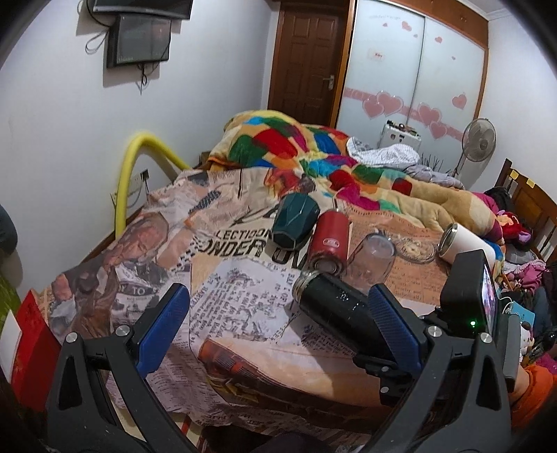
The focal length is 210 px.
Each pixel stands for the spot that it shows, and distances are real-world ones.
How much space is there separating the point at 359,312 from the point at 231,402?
21.8cm

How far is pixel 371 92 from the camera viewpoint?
1.650 metres

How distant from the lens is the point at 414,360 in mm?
57

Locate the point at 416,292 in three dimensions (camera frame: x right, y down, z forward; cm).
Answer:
(23.7, 11.7, 30.3)

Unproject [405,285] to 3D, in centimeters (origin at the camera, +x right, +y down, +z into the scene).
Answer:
(21.9, 10.4, 31.4)

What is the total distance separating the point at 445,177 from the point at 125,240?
1.164 metres

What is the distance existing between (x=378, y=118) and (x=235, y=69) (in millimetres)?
1501

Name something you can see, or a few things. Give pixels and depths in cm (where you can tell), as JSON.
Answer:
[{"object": "red cup", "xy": [329, 244], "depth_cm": 30.1}, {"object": "yellow tube", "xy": [123, 176], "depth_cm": 89.9}, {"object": "green cup", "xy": [294, 223], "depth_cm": 33.9}, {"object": "newspaper-print sheet", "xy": [243, 313], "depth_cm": 26.7}, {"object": "clear cup", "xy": [372, 261]}, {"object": "colourful quilt", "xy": [313, 153], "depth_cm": 93.7}]

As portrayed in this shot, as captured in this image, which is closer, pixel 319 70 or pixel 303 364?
pixel 303 364

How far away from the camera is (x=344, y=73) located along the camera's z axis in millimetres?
1589

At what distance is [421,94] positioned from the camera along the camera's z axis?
1451mm

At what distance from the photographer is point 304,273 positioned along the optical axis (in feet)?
0.839

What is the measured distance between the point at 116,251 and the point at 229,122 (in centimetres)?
91.5

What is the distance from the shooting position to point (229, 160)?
0.789 meters

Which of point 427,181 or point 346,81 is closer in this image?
point 427,181

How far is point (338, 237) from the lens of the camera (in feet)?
1.024

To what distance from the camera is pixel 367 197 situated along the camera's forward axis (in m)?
0.700

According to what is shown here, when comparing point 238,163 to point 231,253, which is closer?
point 231,253
